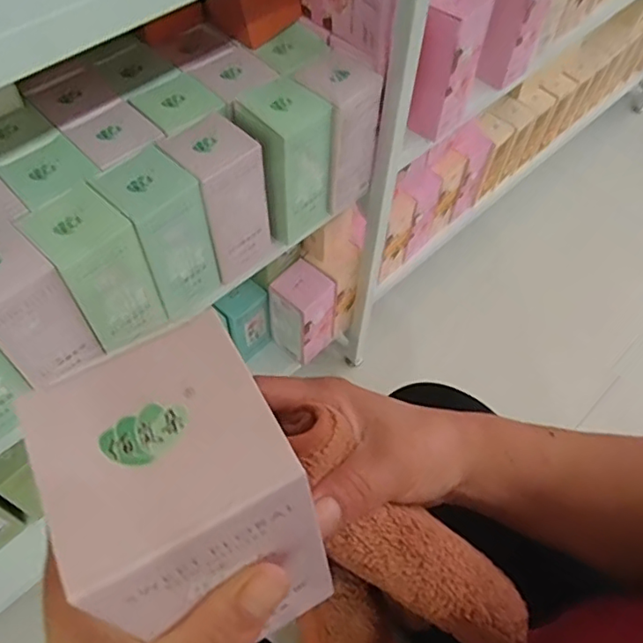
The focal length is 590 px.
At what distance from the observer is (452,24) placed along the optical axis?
58.6cm

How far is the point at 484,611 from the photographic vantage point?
25.8cm

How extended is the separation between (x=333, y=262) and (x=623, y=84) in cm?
84.6

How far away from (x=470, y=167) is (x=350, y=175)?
0.389 meters

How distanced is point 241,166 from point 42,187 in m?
0.156

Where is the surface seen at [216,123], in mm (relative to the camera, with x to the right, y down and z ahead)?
(-90, -168, 502)

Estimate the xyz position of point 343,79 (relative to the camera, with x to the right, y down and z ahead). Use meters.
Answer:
(0.020, -0.220, 0.537)

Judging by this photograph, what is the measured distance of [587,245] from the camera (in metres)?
1.257

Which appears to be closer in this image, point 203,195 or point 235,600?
point 235,600

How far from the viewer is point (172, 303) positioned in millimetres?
534

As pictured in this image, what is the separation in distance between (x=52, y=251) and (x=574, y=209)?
111.8 cm

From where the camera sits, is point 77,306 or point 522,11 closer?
point 77,306

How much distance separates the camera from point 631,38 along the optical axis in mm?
1099

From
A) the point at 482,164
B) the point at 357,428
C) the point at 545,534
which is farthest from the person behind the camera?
the point at 482,164

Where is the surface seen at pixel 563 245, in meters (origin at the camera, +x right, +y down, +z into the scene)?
(0.510, -0.161, 1.246)

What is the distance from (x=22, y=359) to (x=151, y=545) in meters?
0.367

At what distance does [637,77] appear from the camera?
1254 millimetres

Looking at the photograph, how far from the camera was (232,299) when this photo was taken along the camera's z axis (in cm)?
77.2

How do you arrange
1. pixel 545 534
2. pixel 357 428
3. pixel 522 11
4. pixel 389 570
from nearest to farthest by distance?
1. pixel 389 570
2. pixel 357 428
3. pixel 545 534
4. pixel 522 11

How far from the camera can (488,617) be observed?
257 mm

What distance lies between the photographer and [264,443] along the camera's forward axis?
15.6 cm

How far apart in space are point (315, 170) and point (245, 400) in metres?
0.430

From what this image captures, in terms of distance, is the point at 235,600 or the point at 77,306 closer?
the point at 235,600
